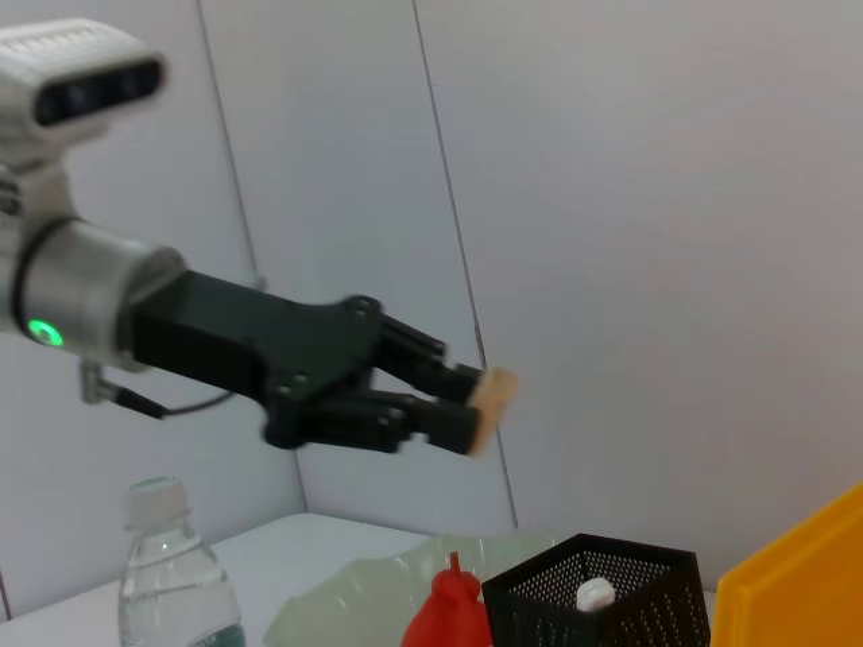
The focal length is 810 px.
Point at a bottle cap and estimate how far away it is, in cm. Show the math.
Pixel: (157, 502)
Edges: (149, 480), (160, 524)
Apparent span = sqrt((160 - 149)^2 + (524 - 480)^2) = 45 px
Actual span ≈ 2.3 cm
Depth = focal length * actual span / apparent span = 810 * 2.3 / 45 = 41.4 cm
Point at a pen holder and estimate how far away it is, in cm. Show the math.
Pixel: (657, 609)
Edges: (483, 591), (701, 591)
Apparent span = 701 - 483 = 218 px
Actual span ≈ 10.1 cm
Depth = focal length * actual span / apparent span = 810 * 10.1 / 218 = 37.5 cm
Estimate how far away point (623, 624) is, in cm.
34.6
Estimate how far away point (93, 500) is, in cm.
88.4
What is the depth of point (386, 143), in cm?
76.3
